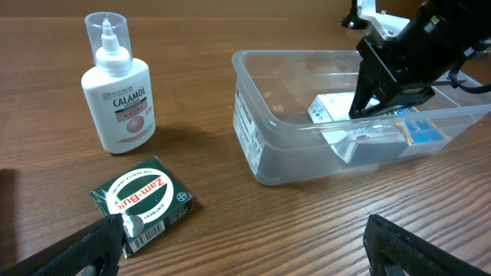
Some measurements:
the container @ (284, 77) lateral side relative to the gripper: Right.
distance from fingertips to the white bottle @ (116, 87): 18.4 cm.
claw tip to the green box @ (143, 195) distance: 15.0 cm.
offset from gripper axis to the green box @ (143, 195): Left 8.9 cm; down 6.6 cm.
